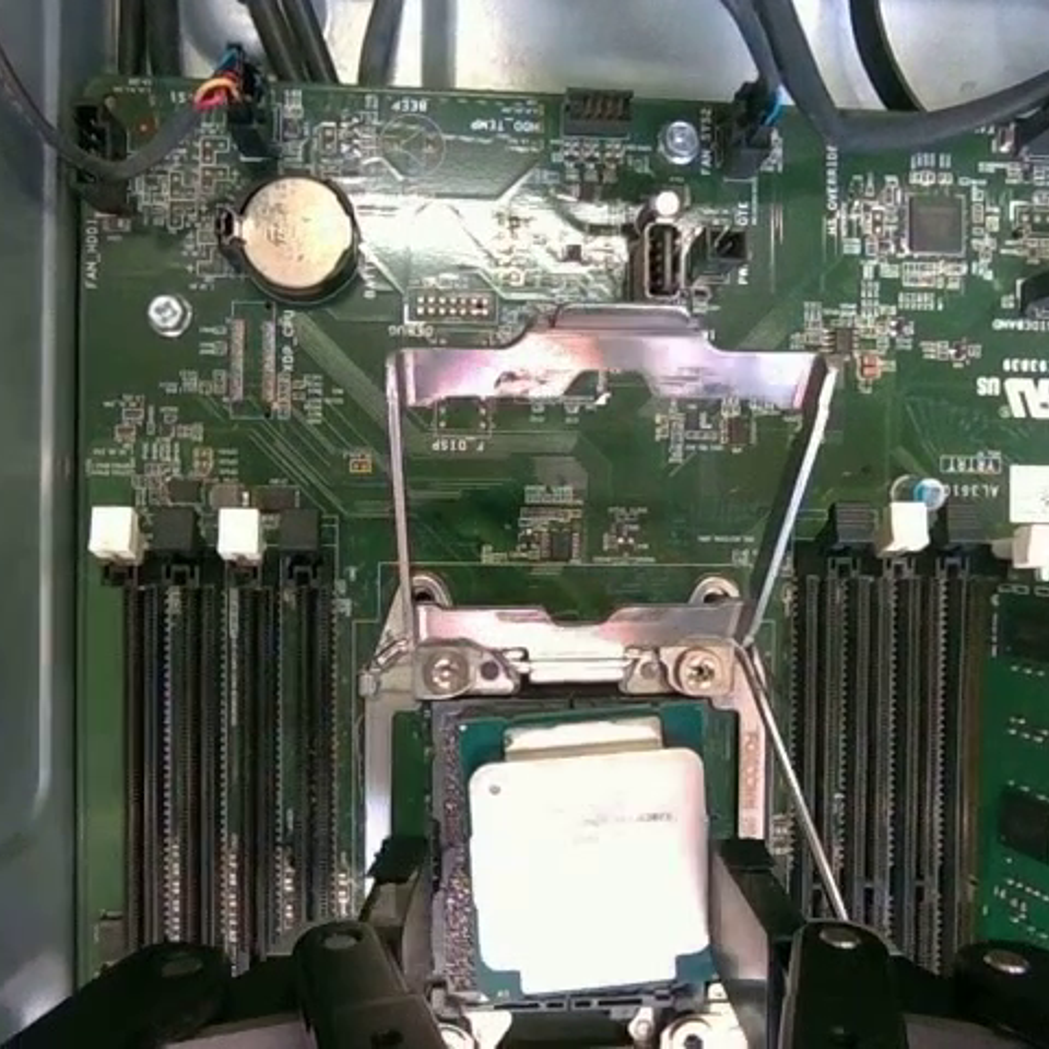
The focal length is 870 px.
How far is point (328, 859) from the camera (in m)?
0.160
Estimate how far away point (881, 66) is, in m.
0.172
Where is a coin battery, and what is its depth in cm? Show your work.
Pixel: (296, 237)
Edge pixels: (259, 184), (329, 297)
Apparent size = sqrt((329 - 259)^2 + (297 - 184)^2) = 133 px
Real size ≈ 2.3 cm
Distance = focal length * real size / apparent size = 870 * 2.3 / 133 = 15.0 cm
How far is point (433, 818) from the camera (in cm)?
16.1
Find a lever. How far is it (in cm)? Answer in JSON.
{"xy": [792, 785], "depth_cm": 16.6}
